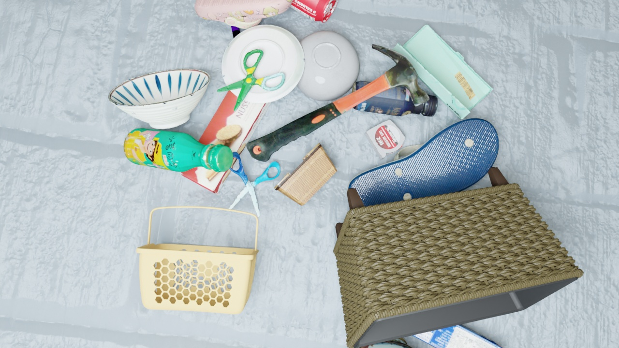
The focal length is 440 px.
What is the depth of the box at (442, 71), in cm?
84.2
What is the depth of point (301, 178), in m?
0.781
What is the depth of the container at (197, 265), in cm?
74.9
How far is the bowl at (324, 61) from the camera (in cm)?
84.2
